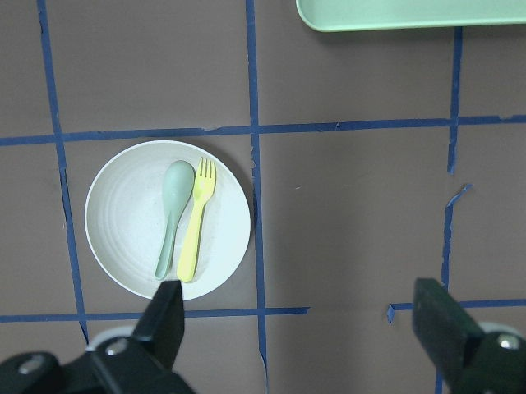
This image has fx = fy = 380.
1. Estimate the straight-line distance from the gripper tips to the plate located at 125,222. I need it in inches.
14.9 in.
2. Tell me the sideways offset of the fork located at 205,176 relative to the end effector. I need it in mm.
95 mm left.
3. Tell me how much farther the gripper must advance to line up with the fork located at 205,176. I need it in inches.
12.1 in.
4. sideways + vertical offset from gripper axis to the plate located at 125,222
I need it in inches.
7.9 in left, 2.4 in down.
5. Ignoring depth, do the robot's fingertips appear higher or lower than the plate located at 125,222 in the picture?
Lower.
